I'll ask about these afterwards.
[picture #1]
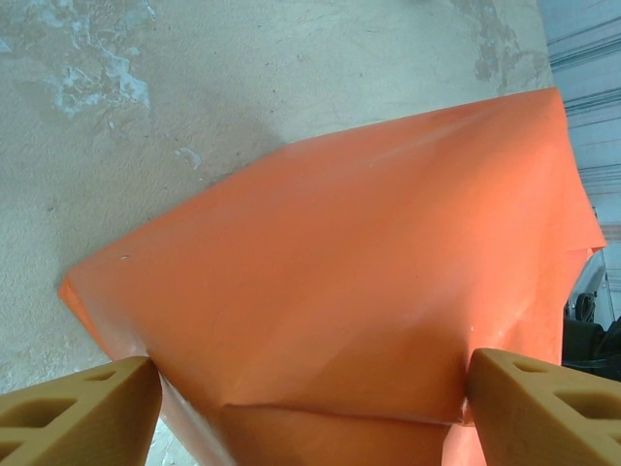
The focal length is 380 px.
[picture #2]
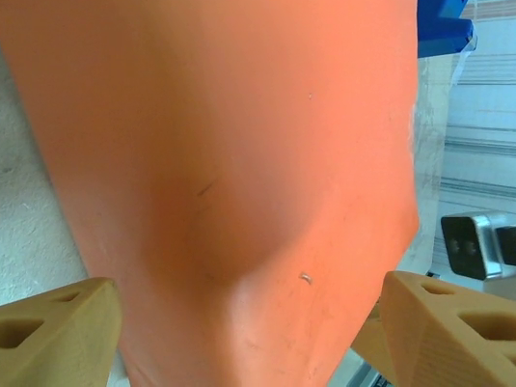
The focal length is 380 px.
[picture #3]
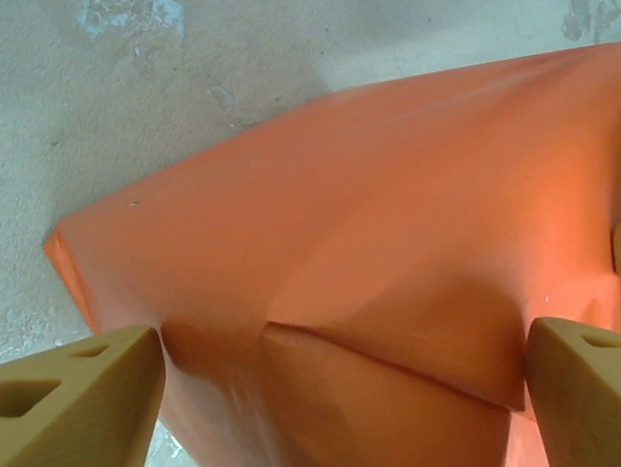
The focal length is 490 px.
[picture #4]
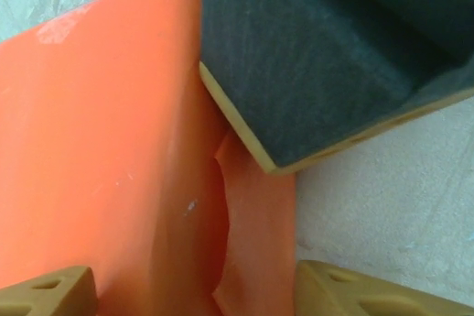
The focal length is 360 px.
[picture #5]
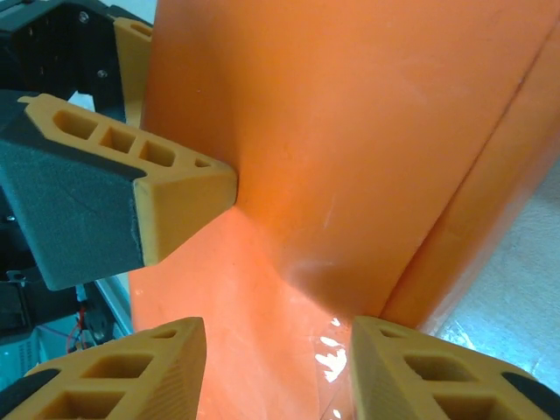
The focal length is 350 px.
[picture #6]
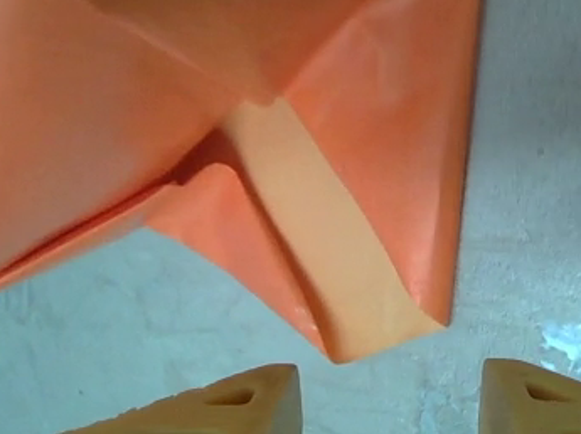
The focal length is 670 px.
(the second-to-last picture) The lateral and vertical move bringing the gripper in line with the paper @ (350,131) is 2 centimetres to the right and 5 centimetres up.
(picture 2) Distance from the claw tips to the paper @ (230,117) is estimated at 4 centimetres.
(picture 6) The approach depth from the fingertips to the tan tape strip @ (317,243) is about 6 centimetres.
